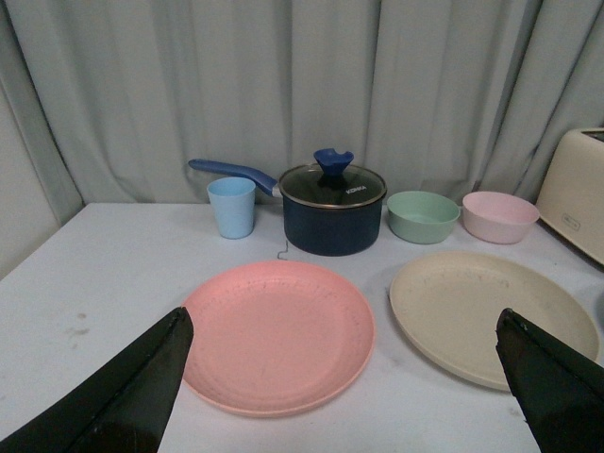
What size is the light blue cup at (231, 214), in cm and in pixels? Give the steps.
Physical size ~ 10.1 cm
Endpoints: (231, 177), (231, 238)
Size in pixels = 238 - 177 = 61 px
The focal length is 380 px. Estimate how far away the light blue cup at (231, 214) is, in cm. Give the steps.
Distance from the camera = focal length * physical size / size in pixels = 380 * 10.1 / 61 = 62.9 cm
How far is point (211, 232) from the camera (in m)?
0.636
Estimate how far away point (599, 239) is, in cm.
54.4
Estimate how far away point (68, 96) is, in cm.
58.4
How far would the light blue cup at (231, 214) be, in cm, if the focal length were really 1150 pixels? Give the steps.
Distance from the camera = focal length * physical size / size in pixels = 1150 * 10.1 / 61 = 190.4 cm
